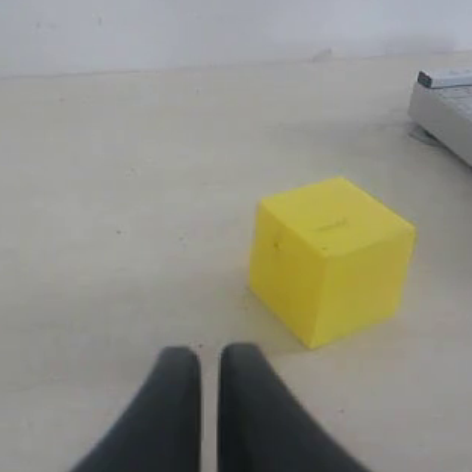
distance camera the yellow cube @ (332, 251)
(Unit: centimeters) 35.7 centimeters.
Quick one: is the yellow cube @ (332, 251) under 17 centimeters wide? Yes.
